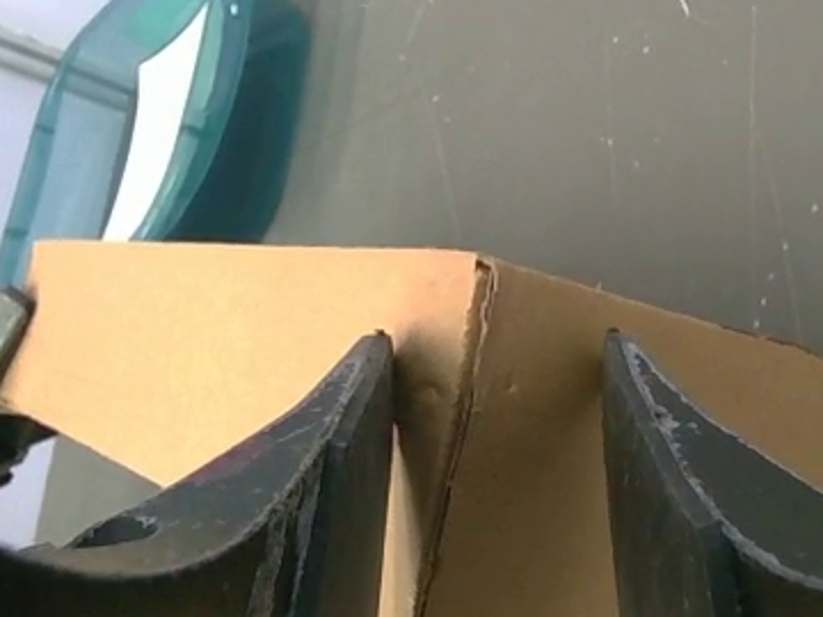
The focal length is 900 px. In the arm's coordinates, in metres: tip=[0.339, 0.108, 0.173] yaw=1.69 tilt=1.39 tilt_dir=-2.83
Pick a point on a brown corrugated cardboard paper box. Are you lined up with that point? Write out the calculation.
Brown corrugated cardboard paper box: at (161, 353)
Going straight down, the gripper lands at: (507, 355)
Error right in the picture ≈ -0.111 m
Error up in the picture ≈ 0.022 m
Picture right, in the arm's axes = (cos(yaw), sin(yaw)) = (cos(1.69), sin(1.69)) = (-0.119, 0.993)
Picture up, in the arm's axes = (-sin(yaw), cos(yaw)) = (-0.993, -0.119)
Move = error right × picture right + error up × picture up = -0.111 × (-0.119, 0.993) + 0.022 × (-0.993, -0.119) = (-0.009, -0.113) m
Goal = tip + move = (0.339, 0.108) + (-0.009, -0.113) = (0.330, -0.005) m
Distance to move = √((-0.009)² + (-0.113)²) = 0.113 m
Lined up (within 0.02 m)? 0.113 ≥ 0.02, so no
